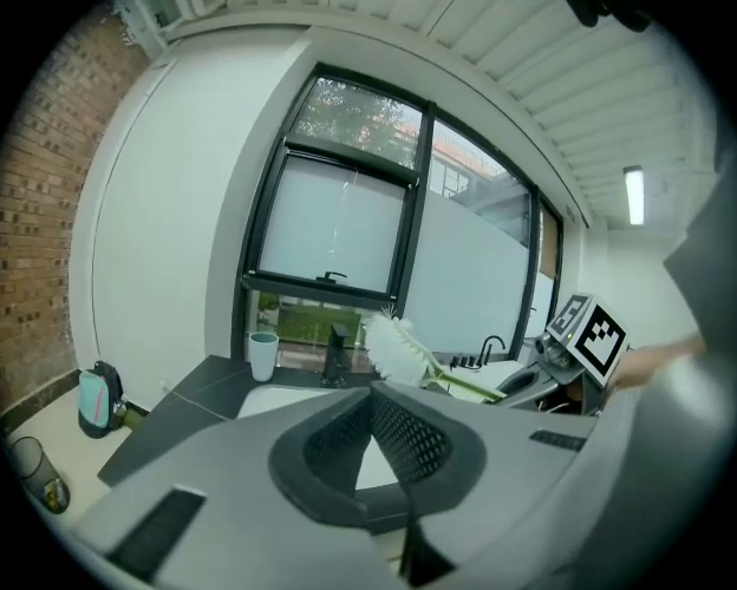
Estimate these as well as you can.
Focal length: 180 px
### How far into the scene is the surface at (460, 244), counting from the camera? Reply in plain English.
It's 138.6 centimetres away.

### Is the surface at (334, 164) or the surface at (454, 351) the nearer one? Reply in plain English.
The surface at (334, 164) is in front.

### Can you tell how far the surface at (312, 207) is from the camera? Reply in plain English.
I'd estimate 103.7 centimetres.

